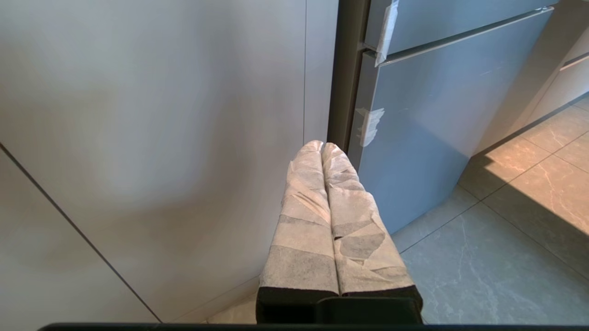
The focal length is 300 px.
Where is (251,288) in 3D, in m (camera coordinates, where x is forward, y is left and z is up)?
(0.979, 0.139, -0.394)

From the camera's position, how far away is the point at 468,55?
66.9 centimetres

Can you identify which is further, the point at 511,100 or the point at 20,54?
the point at 511,100

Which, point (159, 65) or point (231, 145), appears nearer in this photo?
point (159, 65)

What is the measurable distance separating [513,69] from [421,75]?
17.41 inches

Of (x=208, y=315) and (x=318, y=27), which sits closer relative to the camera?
(x=318, y=27)

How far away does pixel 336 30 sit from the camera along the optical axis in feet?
1.864

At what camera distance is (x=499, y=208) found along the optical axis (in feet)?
4.189

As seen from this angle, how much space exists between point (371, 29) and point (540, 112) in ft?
4.989

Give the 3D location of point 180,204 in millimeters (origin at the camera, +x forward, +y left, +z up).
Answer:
(578, 217, -72)

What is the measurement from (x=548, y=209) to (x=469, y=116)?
77.1 cm

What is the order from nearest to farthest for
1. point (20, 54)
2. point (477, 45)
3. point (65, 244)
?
point (20, 54)
point (65, 244)
point (477, 45)

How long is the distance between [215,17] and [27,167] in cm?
31.2

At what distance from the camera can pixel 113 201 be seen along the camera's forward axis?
493 mm

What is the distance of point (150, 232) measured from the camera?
22.83 inches

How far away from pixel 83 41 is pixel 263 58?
0.782 feet

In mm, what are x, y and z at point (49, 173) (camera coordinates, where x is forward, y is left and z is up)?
(413, 333, -10)

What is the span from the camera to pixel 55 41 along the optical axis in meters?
0.333

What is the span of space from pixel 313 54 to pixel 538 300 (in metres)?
1.126

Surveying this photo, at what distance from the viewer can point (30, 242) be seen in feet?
1.504

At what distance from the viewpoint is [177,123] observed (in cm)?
47.1

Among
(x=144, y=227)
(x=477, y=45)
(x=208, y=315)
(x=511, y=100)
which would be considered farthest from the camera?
(x=511, y=100)

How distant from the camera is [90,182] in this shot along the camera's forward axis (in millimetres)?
452
